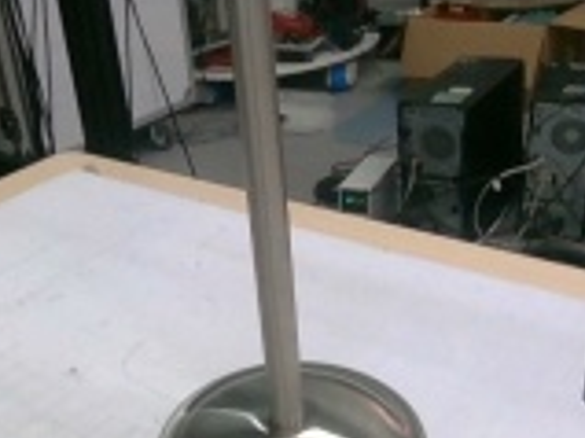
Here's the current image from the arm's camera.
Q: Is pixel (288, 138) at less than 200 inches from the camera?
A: Yes
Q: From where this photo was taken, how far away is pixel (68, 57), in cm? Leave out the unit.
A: 166.3
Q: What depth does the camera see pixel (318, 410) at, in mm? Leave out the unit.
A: 458
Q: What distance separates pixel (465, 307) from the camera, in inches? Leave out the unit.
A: 22.1
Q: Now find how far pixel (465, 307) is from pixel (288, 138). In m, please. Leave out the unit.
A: 2.285
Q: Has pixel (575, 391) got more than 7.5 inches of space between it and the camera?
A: Yes
